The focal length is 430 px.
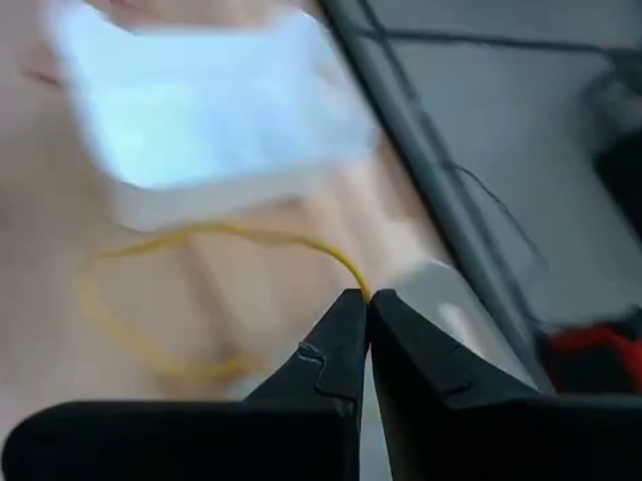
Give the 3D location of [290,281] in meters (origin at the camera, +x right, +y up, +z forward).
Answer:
(-0.024, -0.032, 0.350)

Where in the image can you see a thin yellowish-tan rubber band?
(161,289)

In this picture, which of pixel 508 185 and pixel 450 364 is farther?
pixel 508 185

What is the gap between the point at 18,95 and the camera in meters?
0.32

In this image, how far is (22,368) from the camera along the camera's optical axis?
0.840ft

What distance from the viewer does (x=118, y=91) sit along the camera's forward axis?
34.6cm

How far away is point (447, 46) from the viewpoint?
224.4cm

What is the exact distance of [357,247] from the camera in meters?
0.39

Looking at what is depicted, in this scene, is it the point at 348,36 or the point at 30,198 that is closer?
the point at 30,198

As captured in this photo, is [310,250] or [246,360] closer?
[246,360]

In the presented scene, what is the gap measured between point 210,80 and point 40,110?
0.434 ft

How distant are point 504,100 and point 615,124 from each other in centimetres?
98.8

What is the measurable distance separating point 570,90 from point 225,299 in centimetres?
296.5

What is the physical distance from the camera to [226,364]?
0.996ft

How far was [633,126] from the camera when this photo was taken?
8.780ft

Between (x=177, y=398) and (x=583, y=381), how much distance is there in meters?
1.55

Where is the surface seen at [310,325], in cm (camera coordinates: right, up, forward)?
(-0.8, -6.6, 34.2)

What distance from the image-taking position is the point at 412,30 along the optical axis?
7.096 ft
